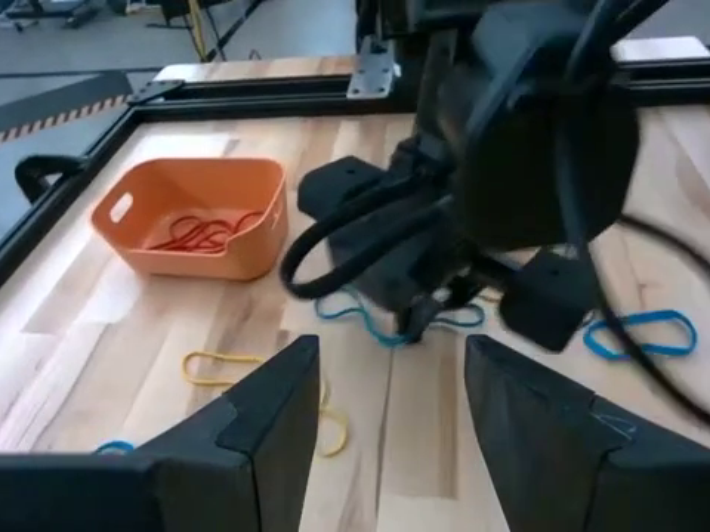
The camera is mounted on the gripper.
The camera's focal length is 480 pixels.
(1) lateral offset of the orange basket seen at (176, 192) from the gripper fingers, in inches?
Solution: Left 7.0 inches.
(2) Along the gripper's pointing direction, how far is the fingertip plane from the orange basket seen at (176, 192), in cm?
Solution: 36.0 centimeters.
